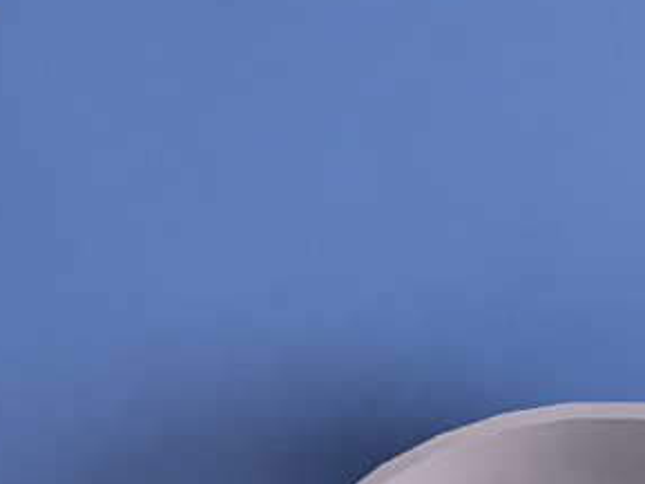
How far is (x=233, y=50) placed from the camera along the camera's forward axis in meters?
0.224

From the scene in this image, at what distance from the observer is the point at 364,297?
0.236 metres

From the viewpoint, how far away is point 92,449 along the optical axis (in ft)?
0.806

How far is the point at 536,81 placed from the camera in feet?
0.738

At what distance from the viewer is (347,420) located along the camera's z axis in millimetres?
243

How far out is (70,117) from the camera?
228 mm

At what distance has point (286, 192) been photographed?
0.758 ft

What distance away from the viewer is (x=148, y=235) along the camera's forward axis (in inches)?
9.20
